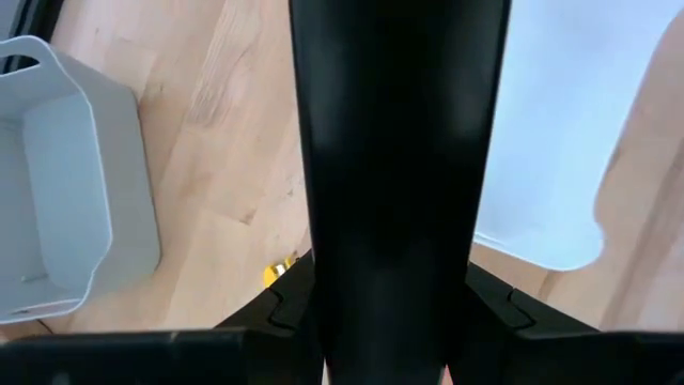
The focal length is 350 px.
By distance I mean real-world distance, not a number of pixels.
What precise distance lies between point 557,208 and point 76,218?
0.412m

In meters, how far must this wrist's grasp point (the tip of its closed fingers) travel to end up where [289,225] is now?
0.190

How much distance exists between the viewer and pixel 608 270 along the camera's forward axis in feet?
0.825

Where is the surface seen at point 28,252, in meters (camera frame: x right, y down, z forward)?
(-0.291, 0.052, 0.314)

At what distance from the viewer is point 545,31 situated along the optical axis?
25.6cm

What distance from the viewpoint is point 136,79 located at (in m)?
0.314

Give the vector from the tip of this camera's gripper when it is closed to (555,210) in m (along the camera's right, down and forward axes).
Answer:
(0.145, -0.009, 0.143)

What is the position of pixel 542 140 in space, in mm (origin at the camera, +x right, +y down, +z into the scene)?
(148, -42, 258)

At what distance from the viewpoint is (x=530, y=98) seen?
259mm

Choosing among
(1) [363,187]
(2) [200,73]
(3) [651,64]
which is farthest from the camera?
(2) [200,73]

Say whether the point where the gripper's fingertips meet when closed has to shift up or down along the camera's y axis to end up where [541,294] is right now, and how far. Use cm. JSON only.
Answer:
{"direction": "down", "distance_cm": 5.5}

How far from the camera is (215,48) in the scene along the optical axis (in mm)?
301

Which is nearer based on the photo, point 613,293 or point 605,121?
point 605,121

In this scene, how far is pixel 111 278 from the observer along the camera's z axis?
252mm

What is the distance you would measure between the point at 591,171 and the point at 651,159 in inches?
3.22

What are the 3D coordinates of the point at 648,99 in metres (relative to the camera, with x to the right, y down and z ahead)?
(0.219, -0.069, 0.247)

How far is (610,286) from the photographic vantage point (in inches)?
9.89

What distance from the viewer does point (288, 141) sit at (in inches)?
11.45

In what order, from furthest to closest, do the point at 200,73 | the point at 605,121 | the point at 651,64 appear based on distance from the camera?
the point at 200,73 → the point at 651,64 → the point at 605,121

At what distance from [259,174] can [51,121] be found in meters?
0.213

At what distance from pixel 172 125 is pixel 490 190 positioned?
27.5 cm

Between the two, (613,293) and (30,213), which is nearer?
(613,293)

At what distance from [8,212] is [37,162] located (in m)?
0.052

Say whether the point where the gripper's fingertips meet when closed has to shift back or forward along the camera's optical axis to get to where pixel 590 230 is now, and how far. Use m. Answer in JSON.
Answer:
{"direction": "forward", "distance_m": 0.083}

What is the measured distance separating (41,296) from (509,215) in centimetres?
39.5

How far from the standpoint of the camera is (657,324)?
24.6 centimetres
